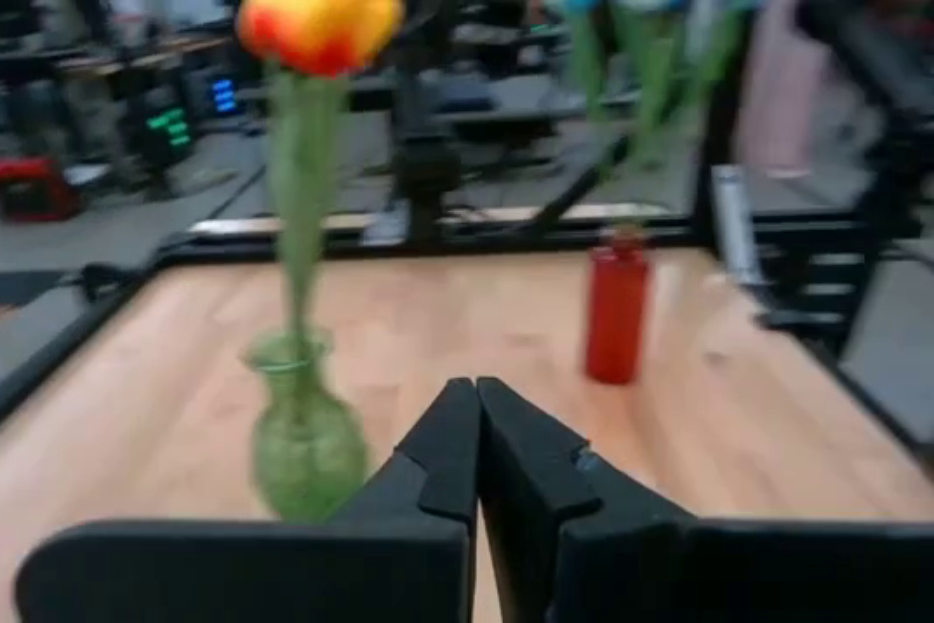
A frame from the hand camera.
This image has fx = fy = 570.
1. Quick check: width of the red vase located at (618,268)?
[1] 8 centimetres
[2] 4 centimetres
[2]
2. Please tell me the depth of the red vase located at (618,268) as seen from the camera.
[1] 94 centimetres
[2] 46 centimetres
[2]
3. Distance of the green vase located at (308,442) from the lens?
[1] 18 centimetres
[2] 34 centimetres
[2]
